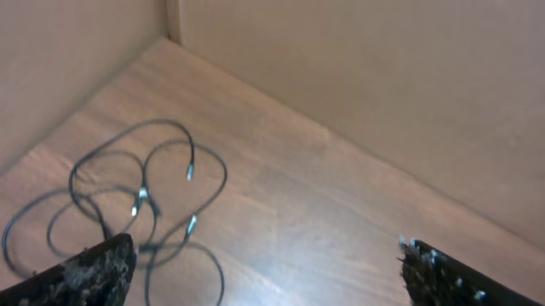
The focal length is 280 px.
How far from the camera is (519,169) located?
534mm

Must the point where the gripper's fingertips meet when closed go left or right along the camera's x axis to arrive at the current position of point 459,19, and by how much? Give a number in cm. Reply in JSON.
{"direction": "right", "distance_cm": 26.6}

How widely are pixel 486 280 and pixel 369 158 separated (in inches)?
25.44

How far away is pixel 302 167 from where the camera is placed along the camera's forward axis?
0.634 meters

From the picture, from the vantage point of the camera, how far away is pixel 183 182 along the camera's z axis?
559 mm

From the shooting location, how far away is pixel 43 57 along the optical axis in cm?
46.9

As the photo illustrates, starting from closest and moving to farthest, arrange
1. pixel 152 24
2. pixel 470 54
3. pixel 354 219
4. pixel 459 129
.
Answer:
pixel 470 54, pixel 459 129, pixel 354 219, pixel 152 24

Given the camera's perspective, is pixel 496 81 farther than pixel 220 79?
No

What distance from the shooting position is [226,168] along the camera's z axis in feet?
1.941

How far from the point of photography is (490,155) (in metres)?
0.541

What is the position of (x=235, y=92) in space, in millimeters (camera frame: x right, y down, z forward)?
(-95, -152, 687)

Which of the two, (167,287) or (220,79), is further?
(220,79)

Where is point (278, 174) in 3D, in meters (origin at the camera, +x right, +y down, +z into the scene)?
(0.012, 0.047, 0.612)

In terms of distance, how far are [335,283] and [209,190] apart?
0.308 meters

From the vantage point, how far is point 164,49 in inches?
27.46

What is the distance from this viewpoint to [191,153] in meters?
0.591

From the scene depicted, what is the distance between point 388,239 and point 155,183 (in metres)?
0.504

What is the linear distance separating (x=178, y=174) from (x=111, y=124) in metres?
0.182

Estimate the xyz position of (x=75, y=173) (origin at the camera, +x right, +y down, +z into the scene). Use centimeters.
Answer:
(-37.7, 3.9, 52.1)

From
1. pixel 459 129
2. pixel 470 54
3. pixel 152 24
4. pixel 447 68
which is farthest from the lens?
pixel 152 24

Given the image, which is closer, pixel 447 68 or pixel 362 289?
pixel 447 68

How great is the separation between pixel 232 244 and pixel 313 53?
0.405 m

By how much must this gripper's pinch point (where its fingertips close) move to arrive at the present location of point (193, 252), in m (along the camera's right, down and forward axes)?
(-0.146, 0.147, 0.411)

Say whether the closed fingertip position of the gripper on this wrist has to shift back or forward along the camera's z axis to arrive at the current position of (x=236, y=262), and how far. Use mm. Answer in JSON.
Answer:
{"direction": "forward", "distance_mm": 419}

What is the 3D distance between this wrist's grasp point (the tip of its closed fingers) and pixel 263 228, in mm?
473

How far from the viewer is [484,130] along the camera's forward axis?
505 millimetres

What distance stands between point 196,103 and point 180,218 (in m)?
0.270
